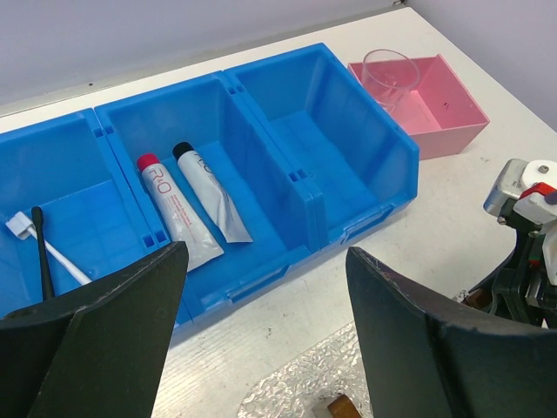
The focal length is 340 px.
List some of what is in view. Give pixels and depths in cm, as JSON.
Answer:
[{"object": "toothpaste tubes", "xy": [187, 209], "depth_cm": 40.8}, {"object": "black toothbrush", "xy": [41, 252], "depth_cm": 36.7}]

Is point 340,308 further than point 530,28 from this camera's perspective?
No

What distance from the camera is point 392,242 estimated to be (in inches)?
17.95

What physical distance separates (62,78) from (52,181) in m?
0.221

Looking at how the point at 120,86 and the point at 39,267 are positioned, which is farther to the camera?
the point at 120,86

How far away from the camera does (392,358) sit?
90 mm

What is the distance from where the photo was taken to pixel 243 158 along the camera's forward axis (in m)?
0.437

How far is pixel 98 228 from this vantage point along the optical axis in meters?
0.404

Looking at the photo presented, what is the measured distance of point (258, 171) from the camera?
1.332ft

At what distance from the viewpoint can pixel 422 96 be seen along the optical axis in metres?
0.596

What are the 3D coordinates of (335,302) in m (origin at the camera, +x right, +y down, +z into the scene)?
(0.070, 0.106, 0.407)

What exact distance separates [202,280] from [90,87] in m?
0.368

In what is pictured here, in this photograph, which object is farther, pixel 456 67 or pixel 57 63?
pixel 456 67

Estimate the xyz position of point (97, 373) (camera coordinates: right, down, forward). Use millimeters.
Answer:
(-41, 37, 78)

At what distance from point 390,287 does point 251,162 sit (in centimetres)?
33.9

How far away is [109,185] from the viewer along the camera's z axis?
43.2cm

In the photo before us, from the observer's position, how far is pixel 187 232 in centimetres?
39.6

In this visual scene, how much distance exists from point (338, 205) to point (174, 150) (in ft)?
0.761
